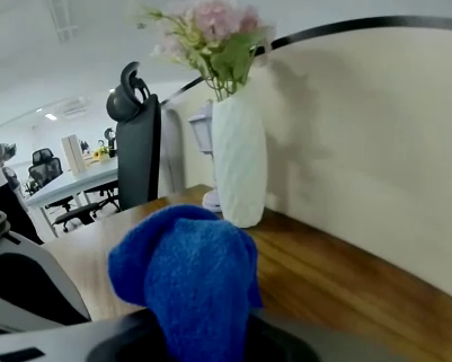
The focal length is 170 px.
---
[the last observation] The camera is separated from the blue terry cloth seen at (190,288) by 2.4 in.
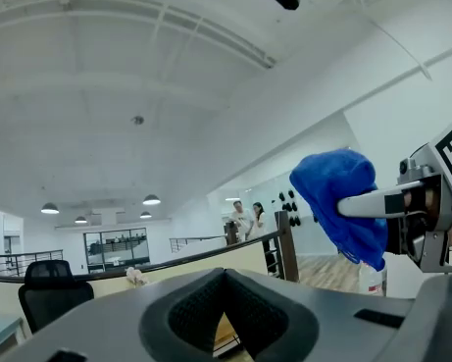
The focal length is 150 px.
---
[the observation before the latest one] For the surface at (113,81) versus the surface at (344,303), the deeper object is the surface at (113,81).
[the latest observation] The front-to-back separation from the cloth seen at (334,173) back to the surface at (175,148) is 142.8 in.
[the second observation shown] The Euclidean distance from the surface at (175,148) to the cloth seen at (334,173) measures 157.6 in.
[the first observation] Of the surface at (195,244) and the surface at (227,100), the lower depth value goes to the surface at (195,244).
